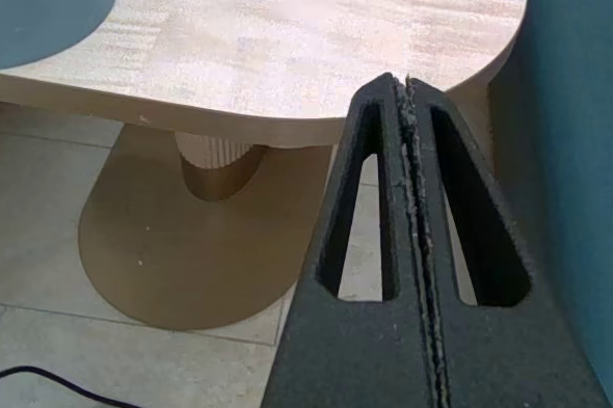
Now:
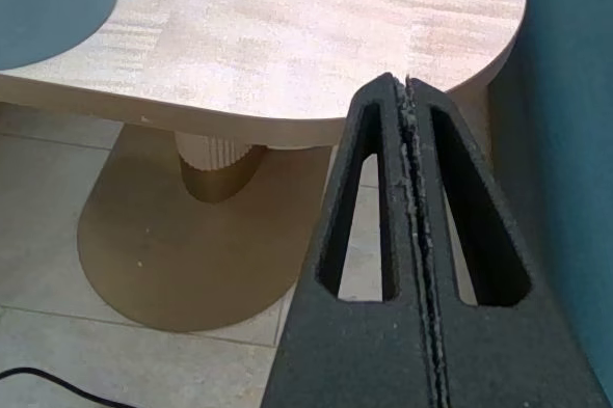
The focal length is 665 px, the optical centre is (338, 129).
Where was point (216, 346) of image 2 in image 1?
[217, 344]
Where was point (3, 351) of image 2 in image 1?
[4, 349]
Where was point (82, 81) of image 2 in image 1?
[81, 80]
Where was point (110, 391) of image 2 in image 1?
[111, 390]
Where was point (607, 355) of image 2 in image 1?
[608, 354]
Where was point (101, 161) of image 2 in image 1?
[101, 159]
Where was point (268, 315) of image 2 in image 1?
[268, 313]
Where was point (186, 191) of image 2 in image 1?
[187, 189]
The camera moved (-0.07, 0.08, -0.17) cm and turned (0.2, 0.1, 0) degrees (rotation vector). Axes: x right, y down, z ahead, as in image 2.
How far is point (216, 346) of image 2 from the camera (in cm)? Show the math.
Match in image 1: (217, 344)
Lens distortion: small
Corrected for the turn = (217, 344) rotated by (-0.2, -0.1, 0) degrees = (216, 347)
Parallax in y = 347 - 346 = 1 px, too small to triangulate
Estimated depth ≈ 95.3 cm
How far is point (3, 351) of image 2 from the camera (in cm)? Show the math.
Match in image 1: (4, 349)
Lens distortion: small
Corrected for the turn = (4, 349) rotated by (-0.2, -0.1, 0) degrees = (2, 352)
Parallax in x = 2 - 3 = -1 px, too small to triangulate
Estimated depth ≈ 92.1 cm
